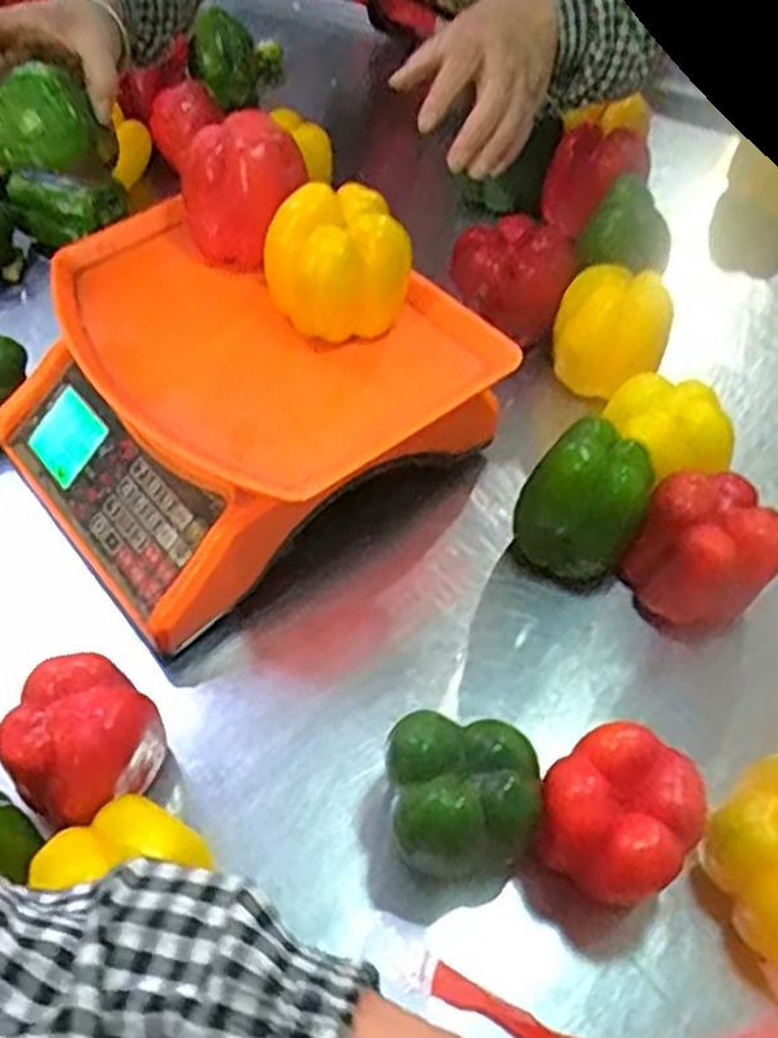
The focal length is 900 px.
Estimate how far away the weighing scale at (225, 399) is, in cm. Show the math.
Edges: (60, 531), (435, 283)
Physical size ≈ 31.3 cm
Apparent size = √((435 − 60)² + (531 − 283)²) = 450 px
Depth = focal length × physical size ÷ apparent size = 900 × 31.3 ÷ 450 = 62.6 cm
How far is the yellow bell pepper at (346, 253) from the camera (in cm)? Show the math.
Edges: (342, 185), (341, 343)
Physical size ≈ 10.0 cm
Apparent size = √((342 − 341)² + (343 − 185)²) = 158 px
Depth = focal length × physical size ÷ apparent size = 900 × 10.0 ÷ 158 = 57.0 cm
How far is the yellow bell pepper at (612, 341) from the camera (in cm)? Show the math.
Edges: (607, 263), (607, 402)
Physical size ≈ 10.4 cm
Apparent size = 402 − 263 = 139 px
Depth = focal length × physical size ÷ apparent size = 900 × 10.4 ÷ 139 = 67.3 cm
